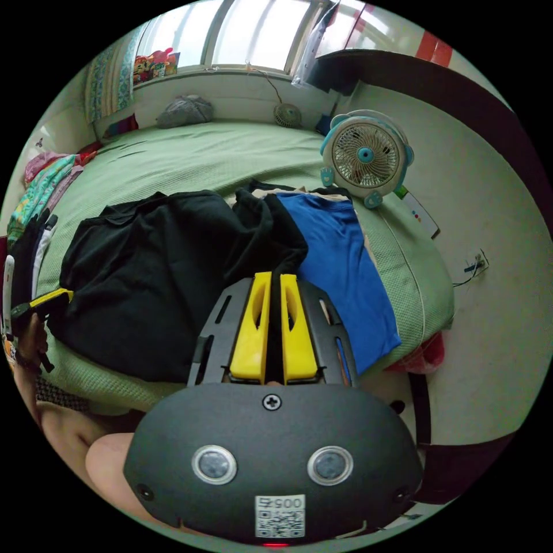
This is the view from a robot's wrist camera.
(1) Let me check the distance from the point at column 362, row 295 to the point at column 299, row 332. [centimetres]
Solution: 22.5 cm
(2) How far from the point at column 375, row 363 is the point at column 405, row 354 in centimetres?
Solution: 12.3 cm
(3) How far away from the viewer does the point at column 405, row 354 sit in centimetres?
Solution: 29.1 cm
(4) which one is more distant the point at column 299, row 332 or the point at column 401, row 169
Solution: the point at column 401, row 169
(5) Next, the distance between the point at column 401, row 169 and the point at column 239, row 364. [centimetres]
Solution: 59.7 cm
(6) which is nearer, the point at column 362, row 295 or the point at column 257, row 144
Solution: the point at column 362, row 295
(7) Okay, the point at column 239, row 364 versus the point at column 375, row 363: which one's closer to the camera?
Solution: the point at column 239, row 364
